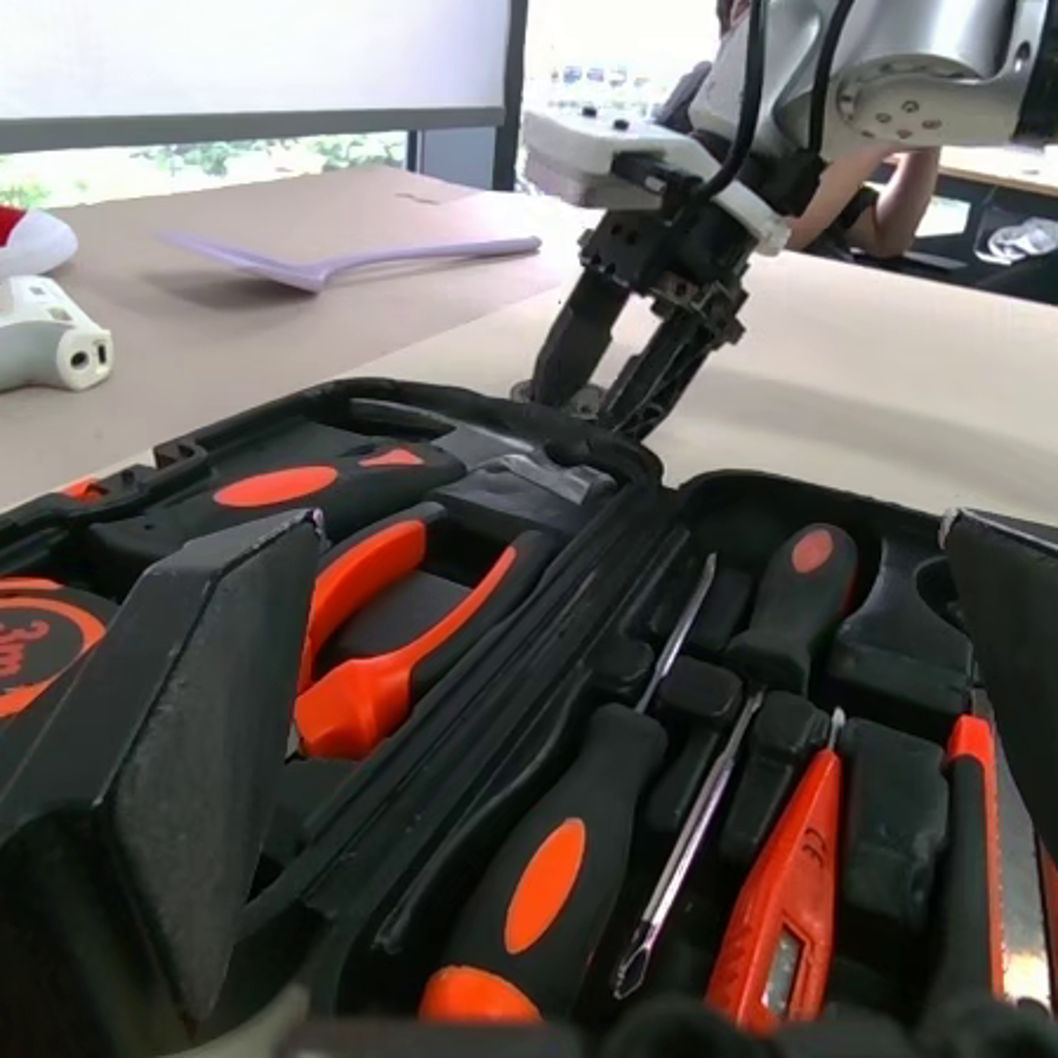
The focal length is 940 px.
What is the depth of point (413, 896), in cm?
15.9
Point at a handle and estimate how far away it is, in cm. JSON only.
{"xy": [531, 922], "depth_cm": 15.6}
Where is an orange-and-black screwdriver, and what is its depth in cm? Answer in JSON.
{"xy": [774, 964], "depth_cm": 15.9}
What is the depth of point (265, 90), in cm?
103.6
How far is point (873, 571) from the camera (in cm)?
29.4
